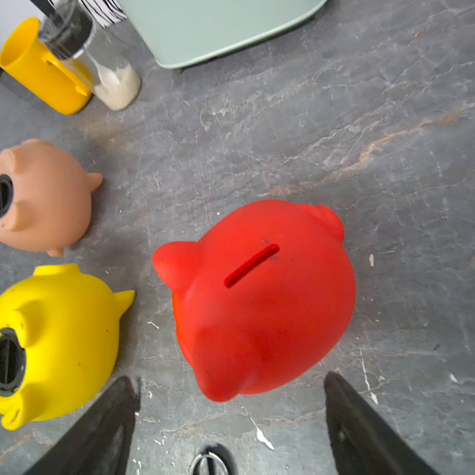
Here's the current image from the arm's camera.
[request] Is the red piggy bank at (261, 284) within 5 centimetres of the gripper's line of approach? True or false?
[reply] true
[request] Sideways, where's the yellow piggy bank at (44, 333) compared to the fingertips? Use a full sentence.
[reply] With respect to the gripper tips, the lateral displacement of the yellow piggy bank at (44, 333) is 13.5 centimetres to the left.
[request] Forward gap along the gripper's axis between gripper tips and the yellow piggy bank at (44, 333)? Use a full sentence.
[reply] The axial distance from the jaws to the yellow piggy bank at (44, 333) is 8.0 centimetres.
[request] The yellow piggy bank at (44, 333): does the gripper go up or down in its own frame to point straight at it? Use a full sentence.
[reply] In gripper coordinates, the vertical direction toward the yellow piggy bank at (44, 333) is down.
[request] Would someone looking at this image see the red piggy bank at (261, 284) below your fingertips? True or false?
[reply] False.
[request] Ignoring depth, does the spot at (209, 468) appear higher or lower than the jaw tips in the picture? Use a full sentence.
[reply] The spot at (209, 468) is lower in the picture.
